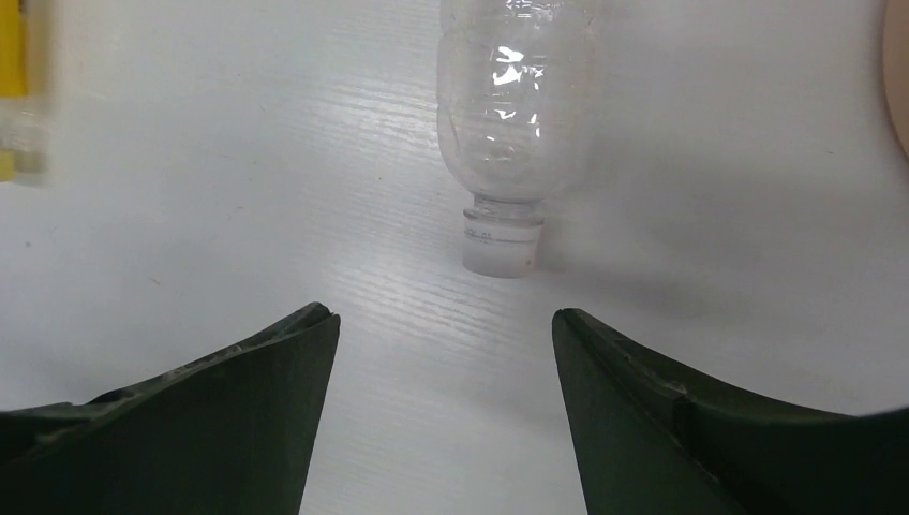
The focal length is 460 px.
With the gripper opened to 0.04 metres, will the white cap fit between the fingers? Format: JSON -> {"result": true}
